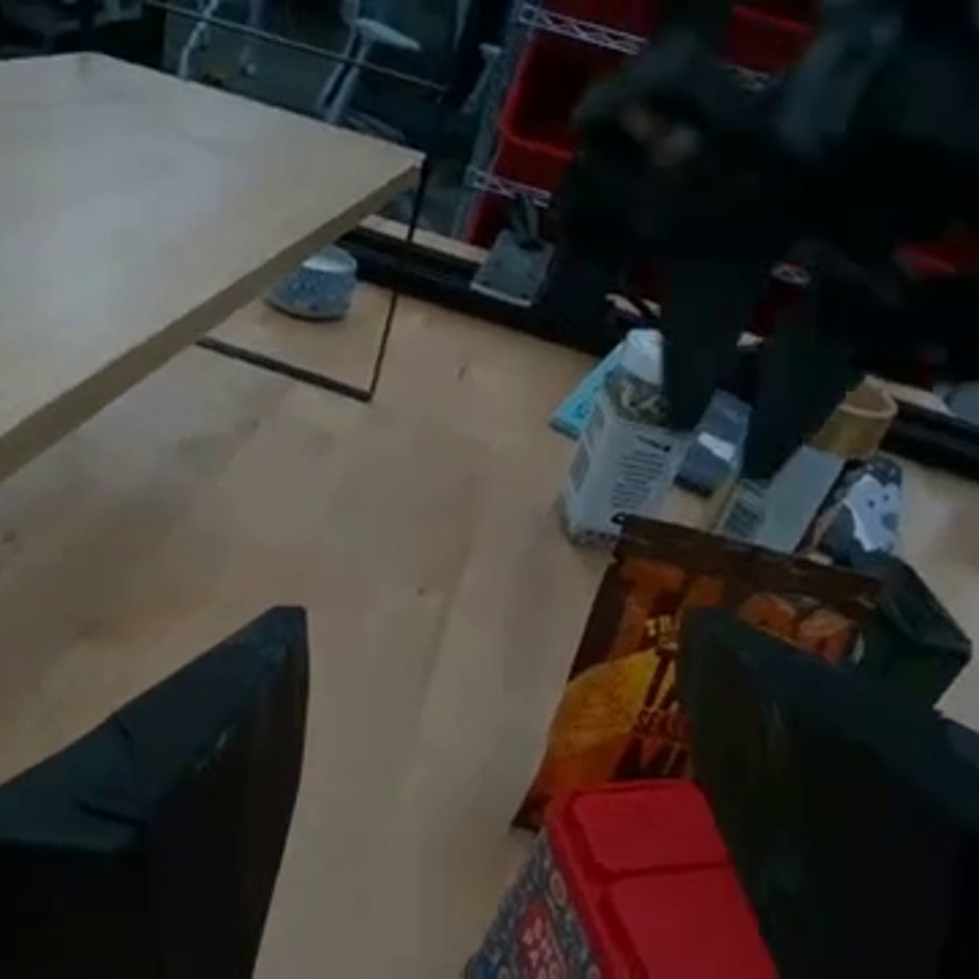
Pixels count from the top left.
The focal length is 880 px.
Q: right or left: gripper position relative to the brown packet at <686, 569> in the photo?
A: left
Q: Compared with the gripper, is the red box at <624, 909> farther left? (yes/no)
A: no
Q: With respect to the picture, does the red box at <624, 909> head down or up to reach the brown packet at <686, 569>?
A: up
